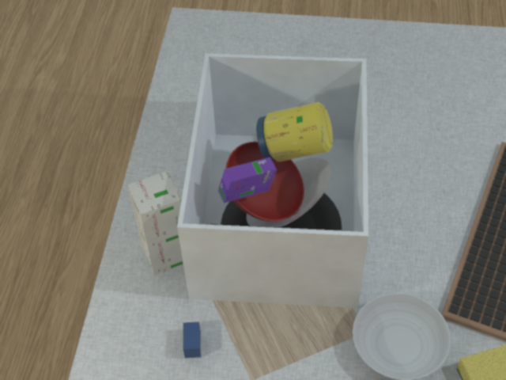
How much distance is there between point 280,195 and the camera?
153.6 cm

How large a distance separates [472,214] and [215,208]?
0.491 metres

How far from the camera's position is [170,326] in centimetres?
144.9

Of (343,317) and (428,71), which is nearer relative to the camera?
(343,317)

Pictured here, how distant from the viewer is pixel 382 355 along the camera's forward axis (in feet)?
4.590

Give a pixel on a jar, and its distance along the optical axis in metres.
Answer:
(295, 132), 1.436 metres

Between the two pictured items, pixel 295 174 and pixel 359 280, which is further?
pixel 295 174

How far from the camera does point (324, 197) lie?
159.3 cm

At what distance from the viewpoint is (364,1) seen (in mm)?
3125

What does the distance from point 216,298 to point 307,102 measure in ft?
1.414

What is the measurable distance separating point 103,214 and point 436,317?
4.491 ft

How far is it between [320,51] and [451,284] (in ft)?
2.147

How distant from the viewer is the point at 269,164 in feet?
4.626

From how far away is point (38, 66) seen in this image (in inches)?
116.15

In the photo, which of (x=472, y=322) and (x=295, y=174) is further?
(x=295, y=174)

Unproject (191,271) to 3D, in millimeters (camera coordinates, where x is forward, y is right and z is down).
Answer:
(1407, -104, 137)

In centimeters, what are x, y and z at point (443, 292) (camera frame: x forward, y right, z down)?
(147.7, 34.0, 18.2)

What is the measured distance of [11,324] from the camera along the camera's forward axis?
230.6 centimetres

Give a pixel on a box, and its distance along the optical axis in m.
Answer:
[247,180], 1.394 m
